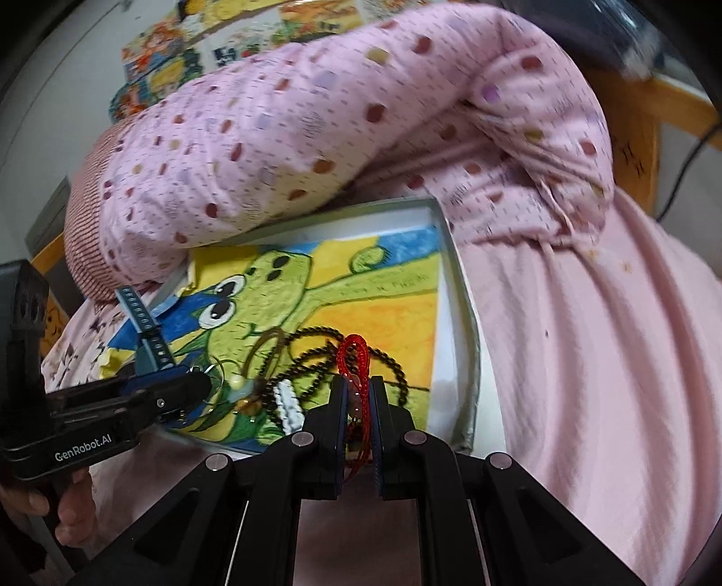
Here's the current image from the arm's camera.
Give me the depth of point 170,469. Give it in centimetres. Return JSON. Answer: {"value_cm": 15.6}
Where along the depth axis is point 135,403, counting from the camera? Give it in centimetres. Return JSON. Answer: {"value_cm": 9.9}
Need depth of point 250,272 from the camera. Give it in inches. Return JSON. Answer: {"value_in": 12.4}
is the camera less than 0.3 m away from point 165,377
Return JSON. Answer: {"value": true}
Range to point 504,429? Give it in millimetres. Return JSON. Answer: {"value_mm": 127}
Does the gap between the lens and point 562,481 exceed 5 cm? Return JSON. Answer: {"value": true}
